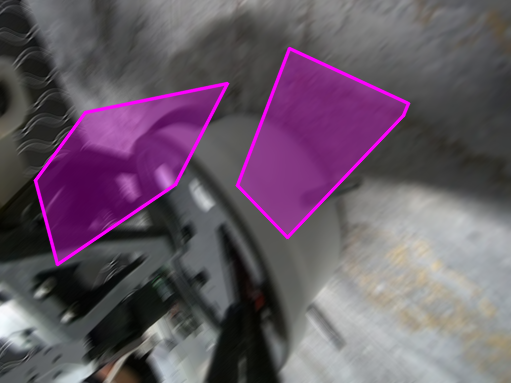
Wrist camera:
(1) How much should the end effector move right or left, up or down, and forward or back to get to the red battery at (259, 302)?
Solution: Right 0.4 centimeters / up 1.2 centimeters / back 0.2 centimeters.
